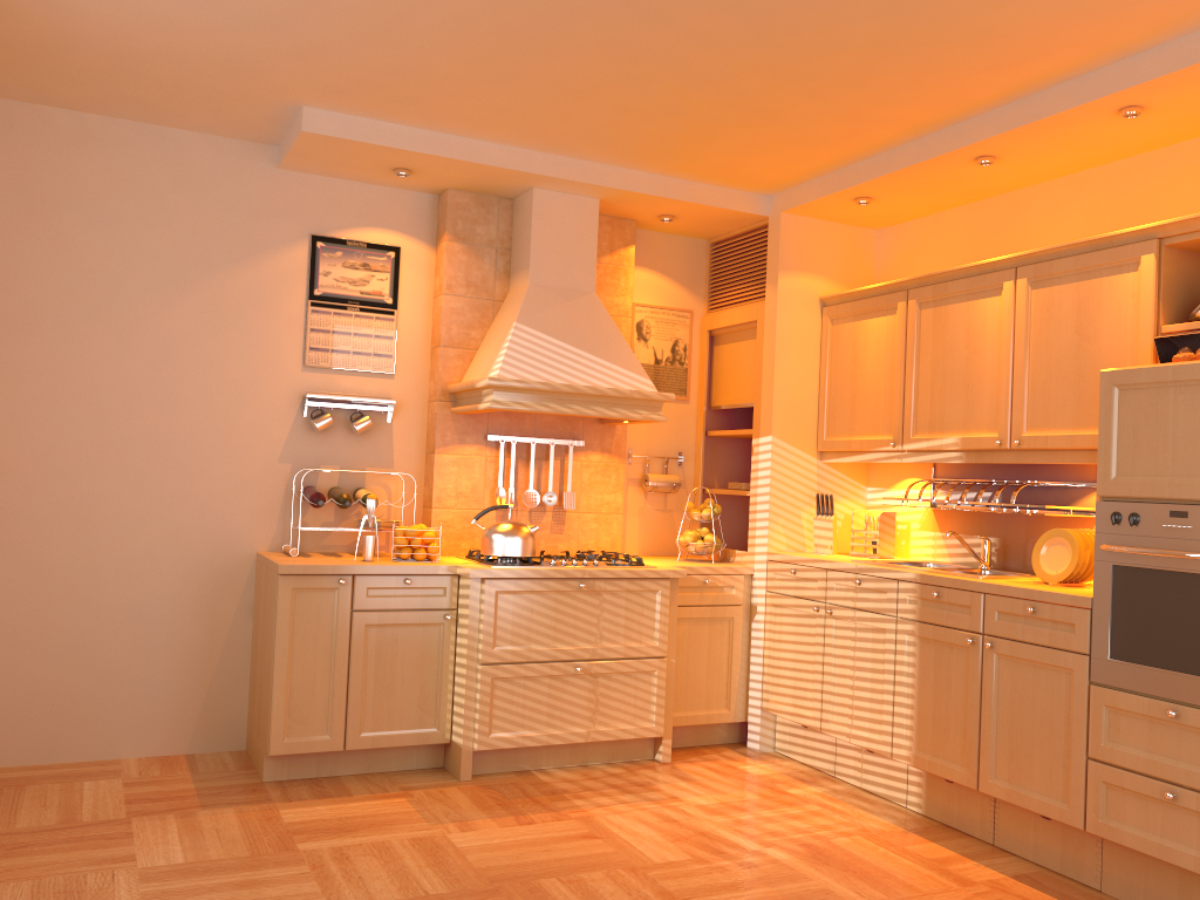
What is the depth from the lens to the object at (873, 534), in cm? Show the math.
Opposite edges: (873, 511), (873, 558)
Real size parallel to the image plane ≈ 22.0 cm
Apparent size = 558 - 511 = 47 px
Focal length ≈ 1040 px
Distance from the camera = focal length × real size / apparent size = 1040 × 22.0 / 47 = 486.8 cm
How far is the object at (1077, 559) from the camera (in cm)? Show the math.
Opposite edges: (1077, 528), (1074, 582)
Real size parallel to the image plane ≈ 19.9 cm
Apparent size = √((1077 - 1074)² + (582 - 528)²) = 54 px
Distance from the camera = focal length × real size / apparent size = 1040 × 19.9 / 54 = 383.3 cm
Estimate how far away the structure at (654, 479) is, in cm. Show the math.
Opposite edges: (628, 461), (683, 461)
Real size parallel to the image plane ≈ 28.8 cm
Apparent size = 683 - 628 = 55 px
Distance from the camera = focal length × real size / apparent size = 1040 × 28.8 / 55 = 544.6 cm
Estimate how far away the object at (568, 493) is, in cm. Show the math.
Opposite edges: (569, 443), (569, 510)
Real size parallel to the image plane ≈ 32.7 cm
Apparent size = 510 - 443 = 67 px
Distance from the camera = focal length × real size / apparent size = 1040 × 32.7 / 67 = 507.6 cm
